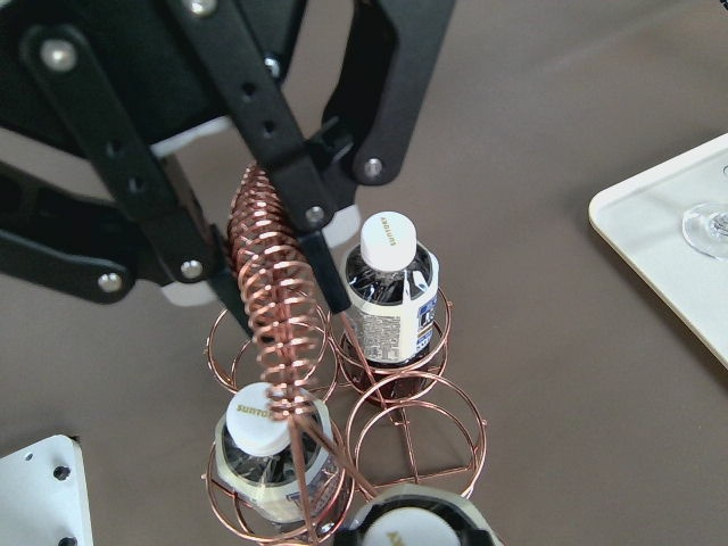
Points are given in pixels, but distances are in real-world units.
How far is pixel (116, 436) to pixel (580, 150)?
about 55 centimetres
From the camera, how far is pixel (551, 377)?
about 45 centimetres
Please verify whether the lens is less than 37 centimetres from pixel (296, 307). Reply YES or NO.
YES
